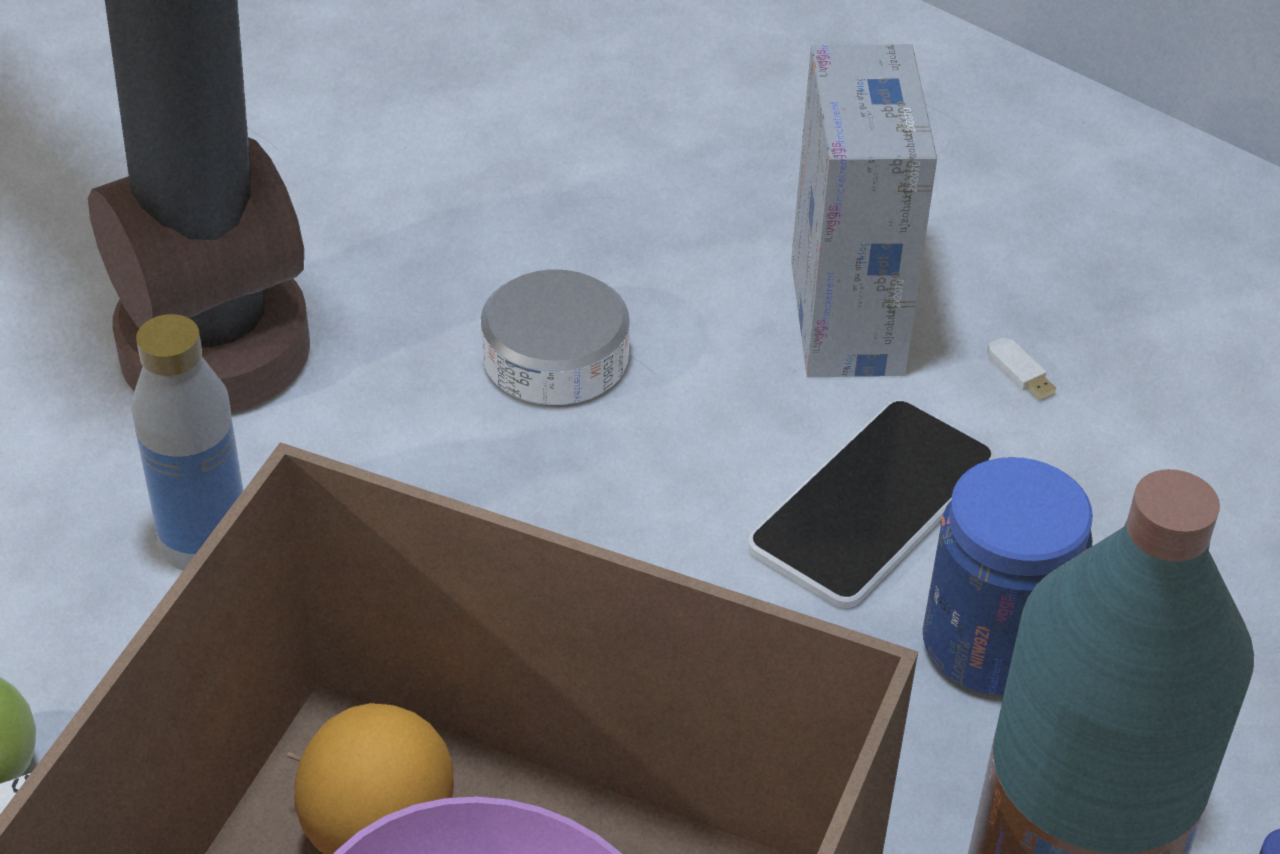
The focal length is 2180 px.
I want to know how far the spot at pixel 1194,657 is from the camera.
a. 792 mm b. 551 mm
Answer:
a
What's the depth to the plug at 1020,367?
a. 2451 mm b. 648 mm c. 1260 mm
Answer:
c
dist the bottle at 183,437 to the spot at pixel 434,488?
a. 488 mm b. 165 mm c. 284 mm d. 838 mm
Answer:
b
